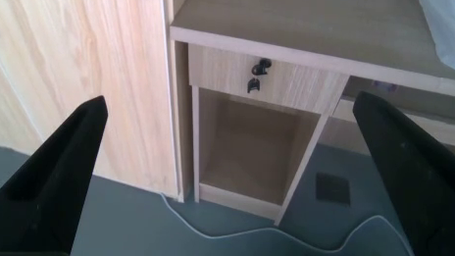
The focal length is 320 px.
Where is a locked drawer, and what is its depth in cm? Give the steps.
Location: (282, 83)
Edge pixels: (189, 64), (340, 95)
Apparent size = √((340 - 189)² + (95 - 64)²) = 154 px
Physical size ≈ 28.8 cm
Distance from the camera = focal length × physical size / apparent size = 320 × 28.8 / 154 = 59.8 cm
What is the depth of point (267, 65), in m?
0.57
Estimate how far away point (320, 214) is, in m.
1.08
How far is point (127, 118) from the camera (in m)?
0.80
